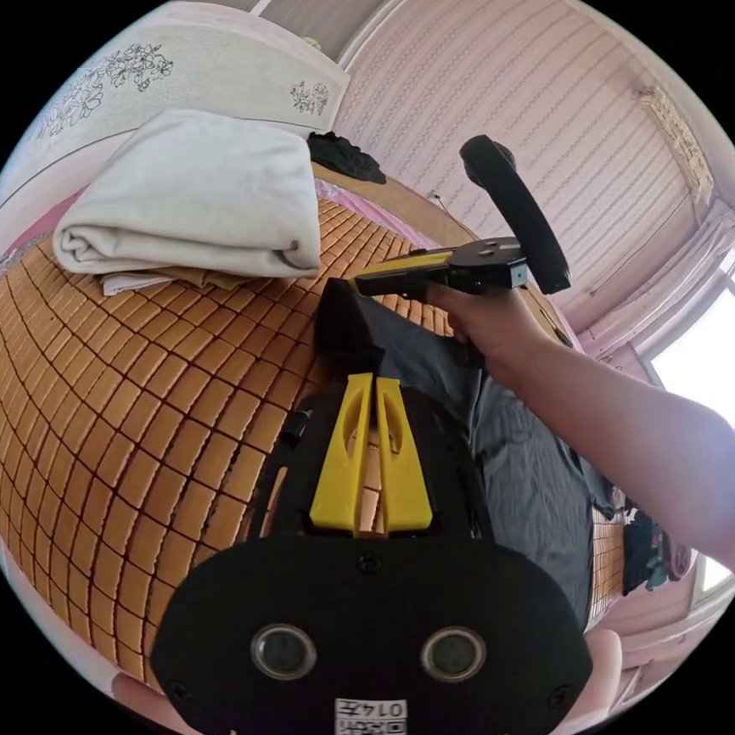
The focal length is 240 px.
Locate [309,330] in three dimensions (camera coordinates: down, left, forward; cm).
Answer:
(-4.4, 6.9, 27.9)

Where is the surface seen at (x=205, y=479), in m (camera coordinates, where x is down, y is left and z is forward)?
(0.084, 0.126, 0.149)

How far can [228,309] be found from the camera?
242mm

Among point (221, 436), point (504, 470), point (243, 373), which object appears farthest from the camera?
point (504, 470)

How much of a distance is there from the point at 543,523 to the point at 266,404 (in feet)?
1.481

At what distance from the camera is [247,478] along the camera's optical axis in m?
0.165

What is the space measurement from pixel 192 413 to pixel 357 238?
47.5 cm

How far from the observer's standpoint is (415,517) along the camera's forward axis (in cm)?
5.9

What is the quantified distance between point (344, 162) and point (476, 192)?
0.984 meters

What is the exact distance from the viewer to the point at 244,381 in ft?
0.686

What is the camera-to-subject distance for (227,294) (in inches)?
9.93

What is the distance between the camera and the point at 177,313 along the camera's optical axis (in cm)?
20.8

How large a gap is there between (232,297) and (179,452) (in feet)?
0.597

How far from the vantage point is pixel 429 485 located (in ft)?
0.222

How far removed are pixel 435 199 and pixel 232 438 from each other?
1.819 metres

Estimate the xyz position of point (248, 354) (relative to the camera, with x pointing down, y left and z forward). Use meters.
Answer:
(-0.014, 0.120, 0.226)

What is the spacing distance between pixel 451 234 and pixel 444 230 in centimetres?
4.1

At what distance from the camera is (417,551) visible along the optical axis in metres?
0.046

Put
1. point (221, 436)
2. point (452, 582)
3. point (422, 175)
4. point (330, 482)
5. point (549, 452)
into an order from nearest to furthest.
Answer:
point (452, 582)
point (330, 482)
point (221, 436)
point (549, 452)
point (422, 175)

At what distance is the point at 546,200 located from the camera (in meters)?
1.152

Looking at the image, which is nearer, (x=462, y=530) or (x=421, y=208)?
(x=462, y=530)

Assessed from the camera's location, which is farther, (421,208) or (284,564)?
(421,208)

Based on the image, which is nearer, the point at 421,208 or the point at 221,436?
the point at 221,436
